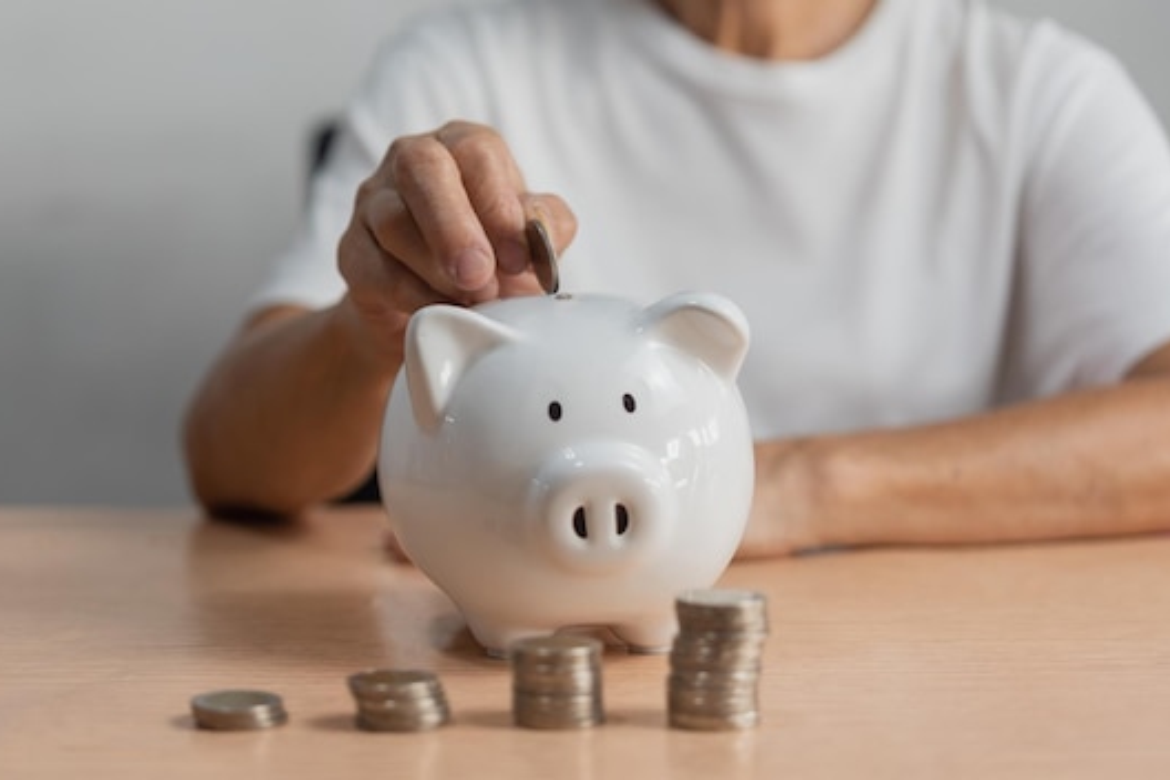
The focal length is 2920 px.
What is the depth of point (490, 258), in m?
0.879
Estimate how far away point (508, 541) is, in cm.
80.4
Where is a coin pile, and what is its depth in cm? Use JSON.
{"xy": [716, 659], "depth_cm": 75.3}
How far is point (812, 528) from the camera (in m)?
1.063
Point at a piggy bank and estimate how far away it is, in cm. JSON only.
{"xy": [570, 462], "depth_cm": 79.0}
